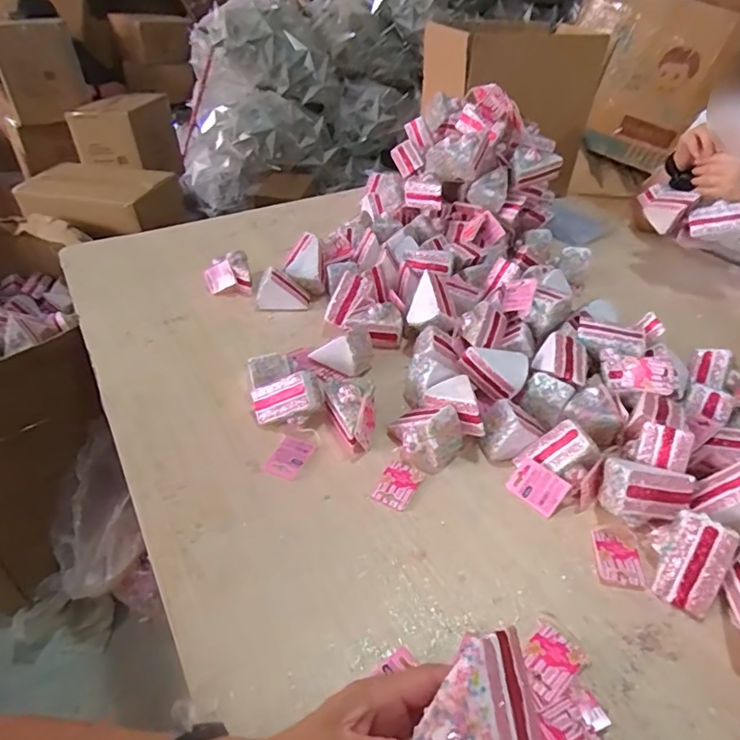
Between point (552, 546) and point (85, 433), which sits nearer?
point (552, 546)

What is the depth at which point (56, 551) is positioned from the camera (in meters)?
1.17

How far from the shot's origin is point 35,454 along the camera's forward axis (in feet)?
3.46

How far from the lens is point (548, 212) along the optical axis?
1101 millimetres

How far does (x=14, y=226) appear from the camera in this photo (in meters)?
1.62

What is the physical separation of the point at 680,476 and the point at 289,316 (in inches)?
25.47

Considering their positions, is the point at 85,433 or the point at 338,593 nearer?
the point at 338,593

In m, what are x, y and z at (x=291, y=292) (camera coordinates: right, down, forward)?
(-0.143, -0.141, 0.926)

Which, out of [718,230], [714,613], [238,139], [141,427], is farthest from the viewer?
[238,139]

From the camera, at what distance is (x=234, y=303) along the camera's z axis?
0.96 meters

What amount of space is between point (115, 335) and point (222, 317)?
19.4cm

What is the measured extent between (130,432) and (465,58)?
3.550 ft

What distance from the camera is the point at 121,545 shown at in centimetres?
110.6

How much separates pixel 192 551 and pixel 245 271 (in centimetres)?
55.1

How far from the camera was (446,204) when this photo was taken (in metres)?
1.06

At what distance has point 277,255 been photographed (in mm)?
1260

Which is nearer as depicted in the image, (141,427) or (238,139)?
(141,427)

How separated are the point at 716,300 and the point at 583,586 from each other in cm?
80.3

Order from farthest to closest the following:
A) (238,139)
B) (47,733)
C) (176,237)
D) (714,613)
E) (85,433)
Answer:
(238,139), (176,237), (85,433), (714,613), (47,733)

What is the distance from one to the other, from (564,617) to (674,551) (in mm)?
135

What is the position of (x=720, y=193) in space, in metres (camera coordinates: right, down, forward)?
(0.638, -0.322, 0.919)

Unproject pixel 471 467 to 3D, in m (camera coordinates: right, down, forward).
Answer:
(0.130, 0.125, 0.645)

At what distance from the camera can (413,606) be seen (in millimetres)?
506
